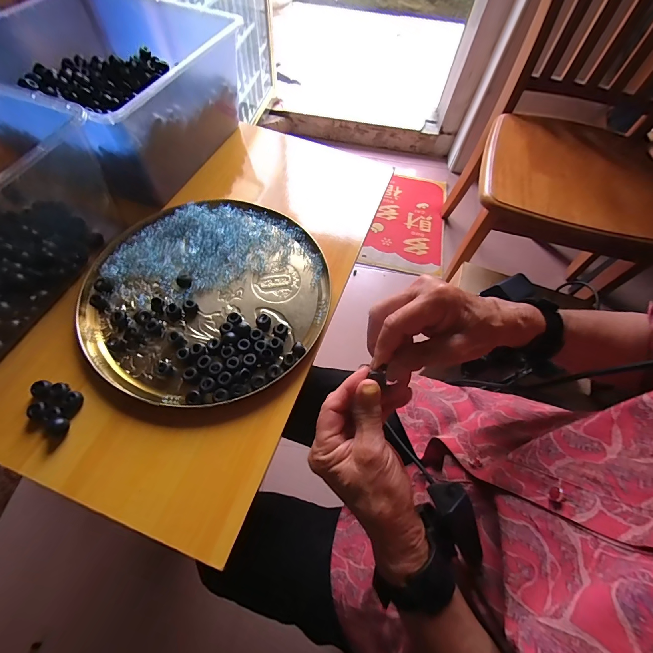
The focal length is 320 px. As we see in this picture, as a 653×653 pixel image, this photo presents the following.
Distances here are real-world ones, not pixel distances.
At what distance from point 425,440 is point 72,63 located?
78.9 cm

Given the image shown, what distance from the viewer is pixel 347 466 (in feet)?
0.810

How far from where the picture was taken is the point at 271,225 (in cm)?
45.8

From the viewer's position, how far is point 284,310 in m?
0.398

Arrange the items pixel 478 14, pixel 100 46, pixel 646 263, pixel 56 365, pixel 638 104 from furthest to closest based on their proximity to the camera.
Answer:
pixel 478 14 > pixel 638 104 > pixel 646 263 > pixel 100 46 > pixel 56 365

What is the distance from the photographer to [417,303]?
249 millimetres

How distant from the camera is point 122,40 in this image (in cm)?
55.3

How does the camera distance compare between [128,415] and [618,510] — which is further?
[128,415]

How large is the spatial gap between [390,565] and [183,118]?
0.561 meters

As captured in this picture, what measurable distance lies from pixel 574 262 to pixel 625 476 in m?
1.076

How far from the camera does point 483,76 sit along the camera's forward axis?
3.601ft

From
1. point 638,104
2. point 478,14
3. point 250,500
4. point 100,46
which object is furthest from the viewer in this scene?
point 478,14

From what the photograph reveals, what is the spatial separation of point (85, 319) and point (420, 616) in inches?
17.24

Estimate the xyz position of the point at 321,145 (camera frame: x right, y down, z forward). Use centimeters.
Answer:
(-2.2, -78.4, 137.7)

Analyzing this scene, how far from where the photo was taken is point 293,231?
45.2cm

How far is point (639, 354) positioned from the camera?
1.017 feet

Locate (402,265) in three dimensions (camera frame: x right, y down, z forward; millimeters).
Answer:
(262, -213, 1100)

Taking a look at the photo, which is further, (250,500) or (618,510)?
(250,500)

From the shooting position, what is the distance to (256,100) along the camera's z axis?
126.1 cm

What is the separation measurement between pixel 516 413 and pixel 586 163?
0.716m

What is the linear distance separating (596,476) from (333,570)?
306 mm

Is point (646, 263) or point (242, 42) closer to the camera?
point (646, 263)

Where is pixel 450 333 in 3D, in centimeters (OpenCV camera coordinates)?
(9.8, 0.6, 25.1)
